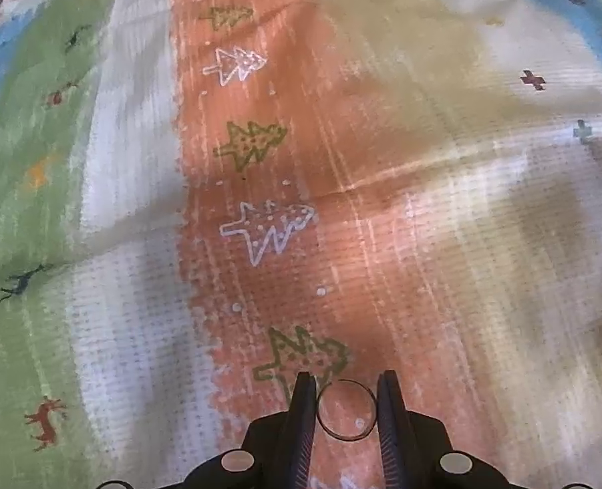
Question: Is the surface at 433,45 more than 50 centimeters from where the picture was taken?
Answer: no

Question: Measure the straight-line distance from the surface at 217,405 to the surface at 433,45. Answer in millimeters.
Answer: 254

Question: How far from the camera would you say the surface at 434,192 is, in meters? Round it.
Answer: 0.19

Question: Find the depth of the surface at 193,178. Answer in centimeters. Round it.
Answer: 22

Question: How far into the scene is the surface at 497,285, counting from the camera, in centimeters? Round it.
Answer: 18

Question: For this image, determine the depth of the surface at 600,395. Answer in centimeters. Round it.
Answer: 15

